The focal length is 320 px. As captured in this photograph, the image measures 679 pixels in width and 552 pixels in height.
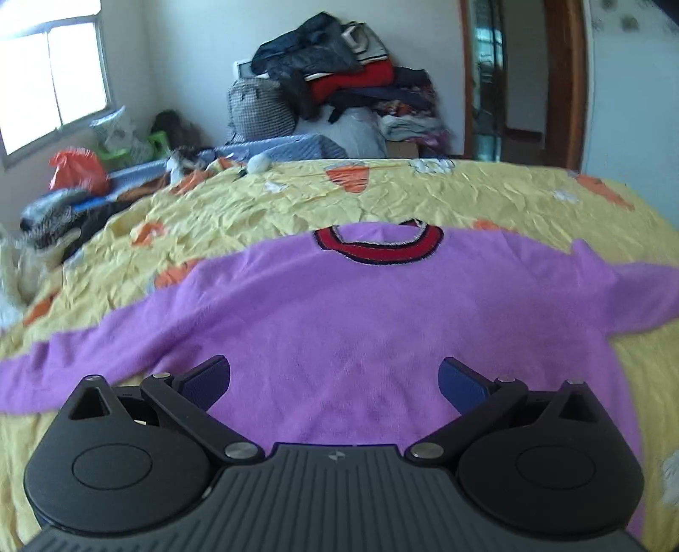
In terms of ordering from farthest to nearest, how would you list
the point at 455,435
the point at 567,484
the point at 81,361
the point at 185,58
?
1. the point at 185,58
2. the point at 81,361
3. the point at 455,435
4. the point at 567,484

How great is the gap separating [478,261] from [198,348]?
1.084ft

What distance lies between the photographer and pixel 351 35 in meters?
1.497

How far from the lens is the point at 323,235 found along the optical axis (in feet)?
1.366

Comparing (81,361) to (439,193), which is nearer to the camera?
(81,361)

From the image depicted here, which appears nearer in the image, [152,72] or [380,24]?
[380,24]

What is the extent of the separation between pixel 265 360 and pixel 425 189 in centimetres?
43.3

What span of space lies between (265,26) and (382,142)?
1372mm

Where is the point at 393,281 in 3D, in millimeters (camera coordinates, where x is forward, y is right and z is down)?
(343, 64, -4)

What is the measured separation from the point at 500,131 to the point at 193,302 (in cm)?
415.1

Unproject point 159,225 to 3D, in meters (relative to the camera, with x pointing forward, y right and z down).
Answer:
(0.543, -0.341, -0.115)

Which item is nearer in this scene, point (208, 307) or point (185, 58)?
point (208, 307)

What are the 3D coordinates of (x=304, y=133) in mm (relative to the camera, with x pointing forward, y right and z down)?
(1835, -192, -954)

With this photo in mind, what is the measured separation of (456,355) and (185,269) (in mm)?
364

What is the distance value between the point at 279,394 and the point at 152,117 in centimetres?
295.0

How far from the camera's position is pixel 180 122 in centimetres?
231.3

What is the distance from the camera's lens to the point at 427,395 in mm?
232

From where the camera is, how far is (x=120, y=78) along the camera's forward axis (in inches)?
67.72

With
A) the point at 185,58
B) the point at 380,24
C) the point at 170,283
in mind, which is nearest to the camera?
the point at 170,283

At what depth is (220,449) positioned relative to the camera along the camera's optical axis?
60 millimetres

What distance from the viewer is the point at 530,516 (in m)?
0.036

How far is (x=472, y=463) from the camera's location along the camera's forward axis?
5.3cm

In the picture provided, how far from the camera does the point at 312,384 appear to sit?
0.837 ft
